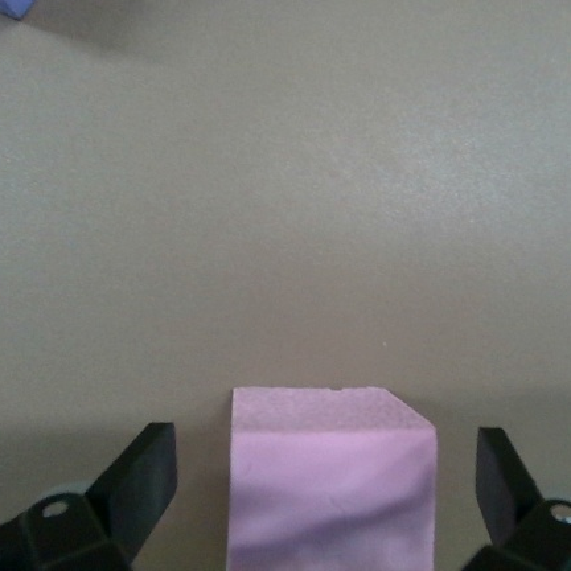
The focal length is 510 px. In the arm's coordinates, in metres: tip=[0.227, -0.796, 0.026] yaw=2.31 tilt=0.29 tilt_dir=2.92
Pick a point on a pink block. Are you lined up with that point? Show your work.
Pink block: pixel (331, 479)
Where the gripper would land: (327, 453)
Gap right in the image ≈ -0.004 m
Gap up in the image ≈ 0.003 m
Image right, in the arm's axes = (cos(yaw), sin(yaw)) = (cos(2.31), sin(2.31)) = (-0.674, 0.739)
Image up, in the arm's axes = (-sin(yaw), cos(yaw)) = (-0.739, -0.674)
Move = gap right × image right + gap up × image up = -0.004 × (-0.674, 0.739) + 0.003 × (-0.739, -0.674) = (0.000, -0.005) m
Goal = tip + move = (0.227, -0.796) + (0.000, -0.005) = (0.227, -0.801) m
Length of the move = √(0.000² + (-0.005)²) = 0.005 m
Lined up (within 0.02 m)? 0.005 < 0.02, so yes
